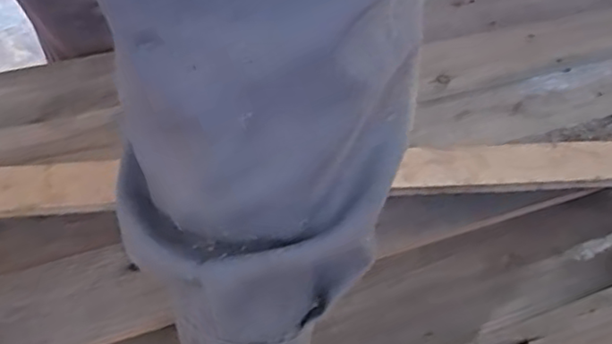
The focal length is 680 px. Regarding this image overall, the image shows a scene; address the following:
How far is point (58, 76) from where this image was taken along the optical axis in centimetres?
63.9

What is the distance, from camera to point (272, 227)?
0.905ft

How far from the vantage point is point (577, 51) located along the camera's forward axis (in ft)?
2.386

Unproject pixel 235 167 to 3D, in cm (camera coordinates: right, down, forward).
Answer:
(-2.7, -0.1, 25.7)

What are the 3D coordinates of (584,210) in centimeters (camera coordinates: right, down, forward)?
(23.4, 3.3, 57.2)

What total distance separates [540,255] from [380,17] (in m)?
0.342

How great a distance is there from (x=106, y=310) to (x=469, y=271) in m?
0.268

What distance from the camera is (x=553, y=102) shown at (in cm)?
67.0

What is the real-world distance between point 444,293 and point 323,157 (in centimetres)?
27.7

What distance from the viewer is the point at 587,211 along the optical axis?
57.4cm

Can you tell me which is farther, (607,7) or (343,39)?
(607,7)

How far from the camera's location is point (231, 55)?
0.235m

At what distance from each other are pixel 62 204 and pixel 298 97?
0.315m

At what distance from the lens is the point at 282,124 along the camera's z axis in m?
0.248

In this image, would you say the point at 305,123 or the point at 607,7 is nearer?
the point at 305,123

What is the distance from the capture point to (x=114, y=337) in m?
0.449

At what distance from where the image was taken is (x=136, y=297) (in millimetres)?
472

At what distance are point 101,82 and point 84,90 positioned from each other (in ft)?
0.058

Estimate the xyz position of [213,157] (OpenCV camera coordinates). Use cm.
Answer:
(-3.5, -0.5, 25.5)

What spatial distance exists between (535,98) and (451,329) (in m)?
0.289
